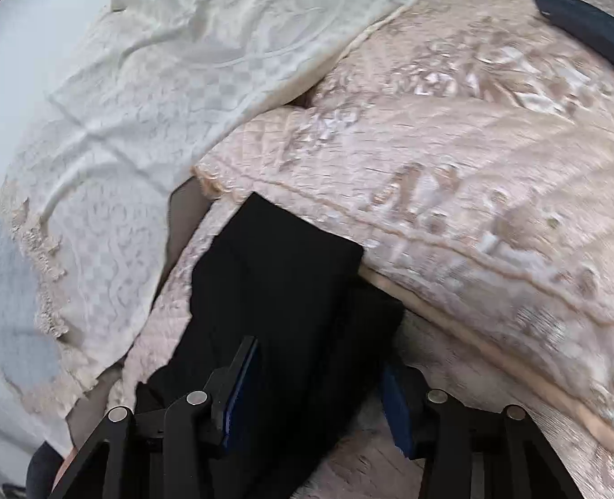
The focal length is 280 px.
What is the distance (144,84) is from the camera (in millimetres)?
354

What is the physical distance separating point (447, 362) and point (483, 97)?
20.2 cm

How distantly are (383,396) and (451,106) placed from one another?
0.171 meters

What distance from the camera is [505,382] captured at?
2.59 inches

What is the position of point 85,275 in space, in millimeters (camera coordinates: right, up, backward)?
(-441, -40, -419)

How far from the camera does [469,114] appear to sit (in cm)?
13.0

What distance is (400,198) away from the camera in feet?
0.451

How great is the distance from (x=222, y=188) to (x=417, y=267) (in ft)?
1.000

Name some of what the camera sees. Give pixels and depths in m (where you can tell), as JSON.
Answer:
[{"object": "pants", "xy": [279, 296], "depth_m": 0.138}, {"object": "dark blue case", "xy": [593, 28]}]

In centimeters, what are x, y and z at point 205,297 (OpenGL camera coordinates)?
(-7.6, -3.4, -19.3)

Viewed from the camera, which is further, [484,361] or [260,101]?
[260,101]

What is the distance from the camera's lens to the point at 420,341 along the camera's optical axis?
0.098 metres

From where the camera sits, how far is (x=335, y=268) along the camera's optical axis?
0.406ft

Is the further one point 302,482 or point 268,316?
point 268,316

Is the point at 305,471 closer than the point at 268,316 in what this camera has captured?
Yes

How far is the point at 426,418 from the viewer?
6.3cm

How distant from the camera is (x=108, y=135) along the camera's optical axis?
36.3 centimetres

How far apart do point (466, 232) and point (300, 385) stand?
9.3cm
